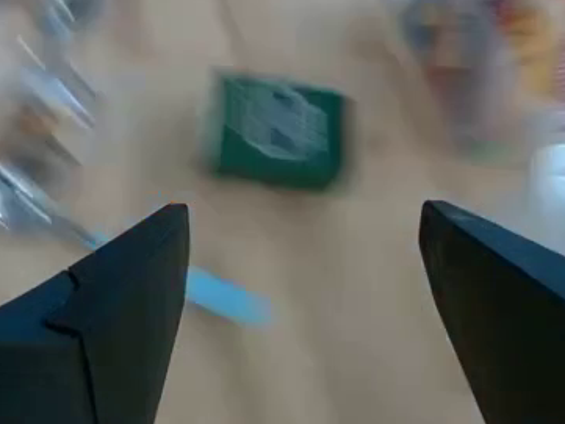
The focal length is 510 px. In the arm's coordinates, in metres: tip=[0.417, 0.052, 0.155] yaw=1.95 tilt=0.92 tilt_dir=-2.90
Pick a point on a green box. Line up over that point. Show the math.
Green box: at (279, 132)
Spot straight below the gripper: (230, 358)
Offset right in the image ≈ 0.017 m
Offset up in the image ≈ 0.111 m
Image right, in the arm's axes = (cos(yaw), sin(yaw)) = (cos(1.95), sin(1.95)) = (-0.370, 0.929)
Image up, in the arm's axes = (-sin(yaw), cos(yaw)) = (-0.929, -0.370)
Move = offset right * image right + offset up * image up = 0.017 * (-0.370, 0.929) + 0.111 * (-0.929, -0.370) = (-0.109, -0.025) m
Target = tip + move = (0.417, 0.052) + (-0.109, -0.025) = (0.308, 0.027) m
Distance to move = sqrt((-0.109)^2 + (-0.025)^2) = 0.112 m
Already lined up (within 0.02 m)? 0.112 >= 0.02, so no
